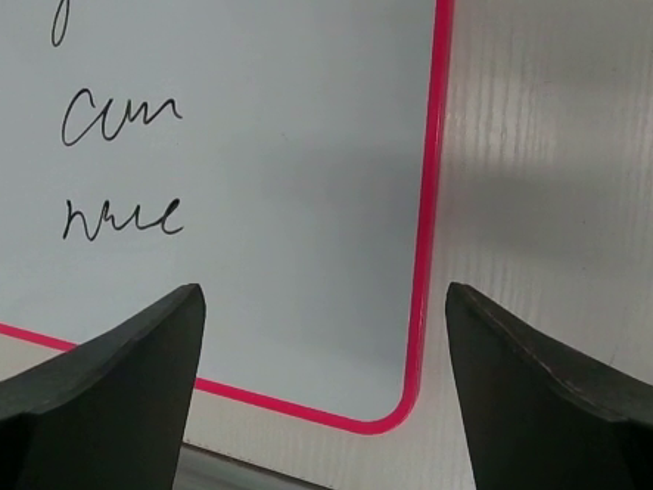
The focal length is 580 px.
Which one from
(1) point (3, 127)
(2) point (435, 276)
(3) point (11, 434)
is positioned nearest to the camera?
(3) point (11, 434)

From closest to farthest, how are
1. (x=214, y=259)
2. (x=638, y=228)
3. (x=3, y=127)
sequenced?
1. (x=638, y=228)
2. (x=214, y=259)
3. (x=3, y=127)

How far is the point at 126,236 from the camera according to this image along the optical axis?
29.2 centimetres

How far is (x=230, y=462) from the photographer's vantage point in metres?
0.291

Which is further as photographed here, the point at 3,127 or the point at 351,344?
the point at 3,127

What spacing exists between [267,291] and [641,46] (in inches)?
6.91

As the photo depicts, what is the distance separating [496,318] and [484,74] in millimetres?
124

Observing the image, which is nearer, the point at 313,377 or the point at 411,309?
the point at 411,309

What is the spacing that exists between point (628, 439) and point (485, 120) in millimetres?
168

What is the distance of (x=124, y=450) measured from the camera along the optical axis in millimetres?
95

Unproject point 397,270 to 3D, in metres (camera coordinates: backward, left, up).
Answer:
(-0.238, -0.029, -0.010)

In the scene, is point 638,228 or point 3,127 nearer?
point 638,228

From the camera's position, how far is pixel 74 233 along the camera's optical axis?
1.003ft

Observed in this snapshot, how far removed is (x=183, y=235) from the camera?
0.909 feet

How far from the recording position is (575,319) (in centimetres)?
21.3

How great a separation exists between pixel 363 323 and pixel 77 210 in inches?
6.51

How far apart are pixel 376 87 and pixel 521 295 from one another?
0.323ft

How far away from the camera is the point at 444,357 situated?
9.31 inches

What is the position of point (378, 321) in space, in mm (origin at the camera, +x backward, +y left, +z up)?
(-245, -22, -32)

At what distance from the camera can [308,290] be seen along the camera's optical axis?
25.5cm

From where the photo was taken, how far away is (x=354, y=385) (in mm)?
256

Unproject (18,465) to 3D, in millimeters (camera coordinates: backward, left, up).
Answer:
(-64, 34, -24)

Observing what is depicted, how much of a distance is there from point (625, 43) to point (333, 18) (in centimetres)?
10.7
